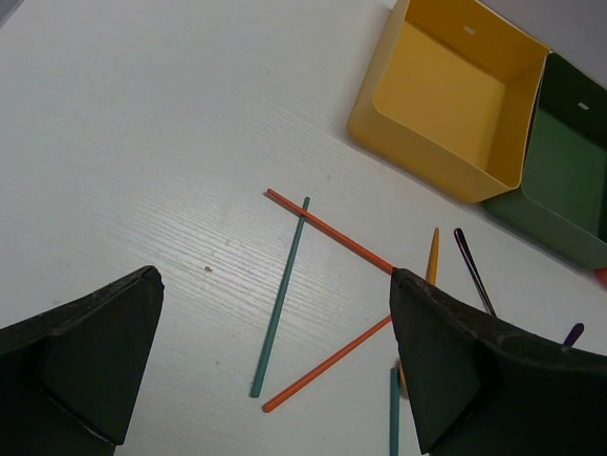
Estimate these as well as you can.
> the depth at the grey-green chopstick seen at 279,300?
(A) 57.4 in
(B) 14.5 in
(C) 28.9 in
(B) 14.5 in
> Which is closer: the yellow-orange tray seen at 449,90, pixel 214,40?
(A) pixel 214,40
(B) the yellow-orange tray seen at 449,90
(A) pixel 214,40
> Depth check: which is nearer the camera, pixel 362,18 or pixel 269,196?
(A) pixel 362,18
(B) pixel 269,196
(B) pixel 269,196
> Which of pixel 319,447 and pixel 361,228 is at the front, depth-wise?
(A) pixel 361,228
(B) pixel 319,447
(B) pixel 319,447
